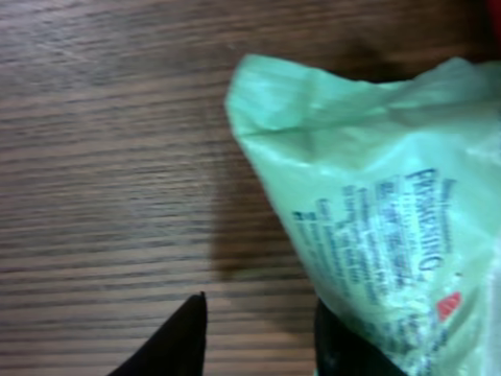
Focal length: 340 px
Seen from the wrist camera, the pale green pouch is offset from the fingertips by 1.2 in right.
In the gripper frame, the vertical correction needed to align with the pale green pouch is 1.9 in up.
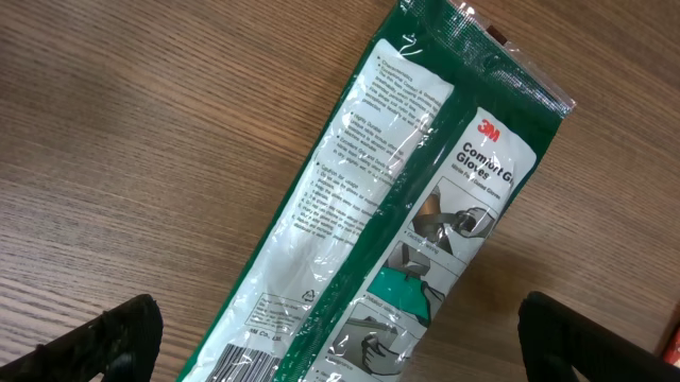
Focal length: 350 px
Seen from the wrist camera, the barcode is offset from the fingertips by 2.2 in left.
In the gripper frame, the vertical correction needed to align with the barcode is 4.4 in down.
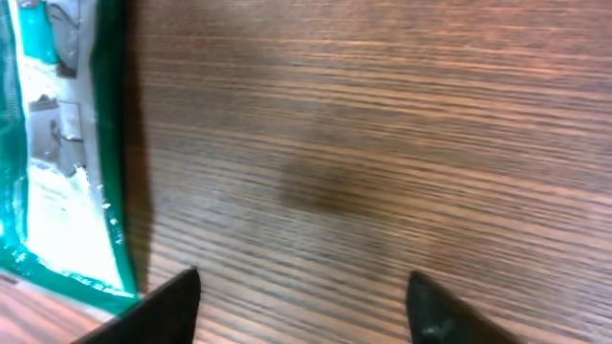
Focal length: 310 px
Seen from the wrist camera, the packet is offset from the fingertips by 4.8 in left.
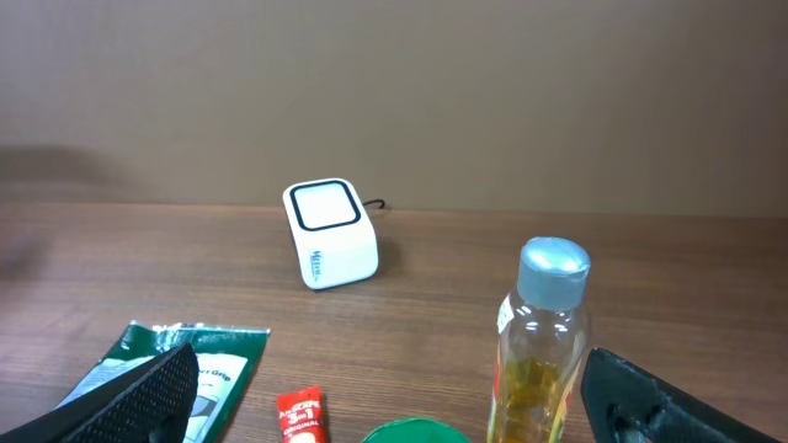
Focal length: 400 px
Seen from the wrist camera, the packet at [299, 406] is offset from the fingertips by 2.7 in left.
